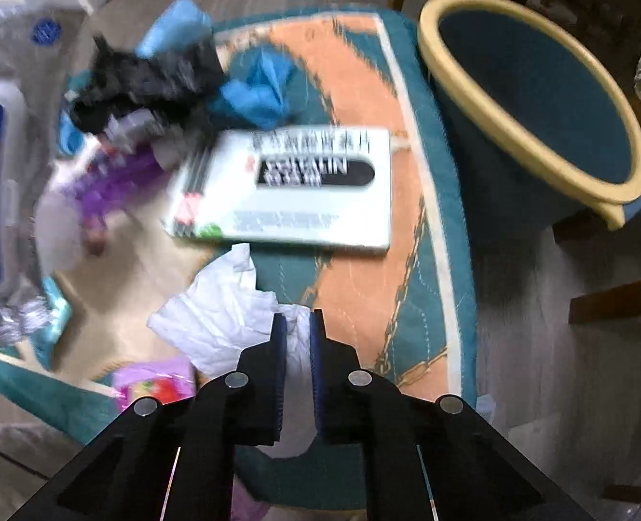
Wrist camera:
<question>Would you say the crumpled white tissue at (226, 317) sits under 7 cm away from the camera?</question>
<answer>No</answer>
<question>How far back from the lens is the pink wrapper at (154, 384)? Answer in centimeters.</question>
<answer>It's 13.3 cm away.</answer>
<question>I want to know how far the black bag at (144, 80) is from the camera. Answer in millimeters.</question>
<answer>Estimated at 120 mm.</answer>
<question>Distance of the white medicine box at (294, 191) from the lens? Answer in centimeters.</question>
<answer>15.5 cm from the camera.</answer>
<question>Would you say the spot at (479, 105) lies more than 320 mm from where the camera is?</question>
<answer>No</answer>
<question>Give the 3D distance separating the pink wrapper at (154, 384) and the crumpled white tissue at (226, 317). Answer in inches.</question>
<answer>The distance is about 2.5 in.</answer>
